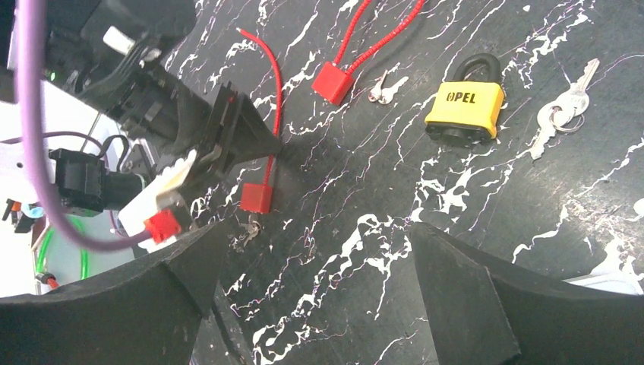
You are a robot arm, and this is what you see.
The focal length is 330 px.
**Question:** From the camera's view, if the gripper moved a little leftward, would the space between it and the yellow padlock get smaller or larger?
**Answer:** larger

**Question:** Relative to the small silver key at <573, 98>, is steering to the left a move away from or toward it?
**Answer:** away from

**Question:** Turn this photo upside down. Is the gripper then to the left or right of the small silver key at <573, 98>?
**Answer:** right

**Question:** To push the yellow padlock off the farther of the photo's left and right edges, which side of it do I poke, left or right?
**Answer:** right

